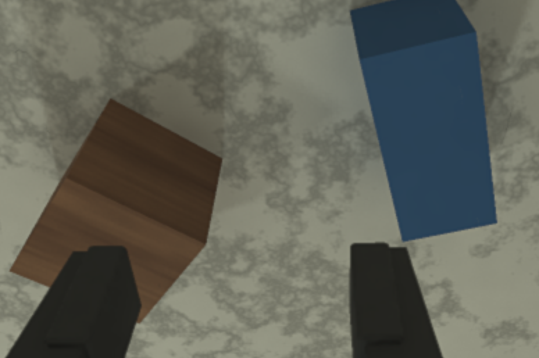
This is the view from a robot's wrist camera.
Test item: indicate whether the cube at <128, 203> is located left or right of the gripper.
left
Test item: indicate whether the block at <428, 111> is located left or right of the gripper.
right
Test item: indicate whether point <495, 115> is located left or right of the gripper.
right
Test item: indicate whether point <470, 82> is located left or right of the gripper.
right
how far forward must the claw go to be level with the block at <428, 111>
84 mm
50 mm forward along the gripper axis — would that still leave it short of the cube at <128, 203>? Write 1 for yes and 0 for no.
1
